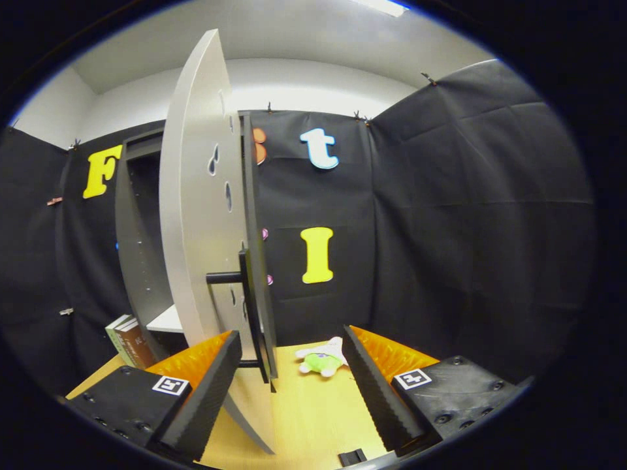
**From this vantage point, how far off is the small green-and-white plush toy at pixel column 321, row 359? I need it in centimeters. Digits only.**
58.8

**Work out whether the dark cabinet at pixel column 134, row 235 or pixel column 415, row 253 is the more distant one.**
pixel column 415, row 253

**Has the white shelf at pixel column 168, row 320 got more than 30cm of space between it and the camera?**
Yes

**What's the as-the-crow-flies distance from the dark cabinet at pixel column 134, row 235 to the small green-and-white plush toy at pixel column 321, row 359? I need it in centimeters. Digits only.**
72.6

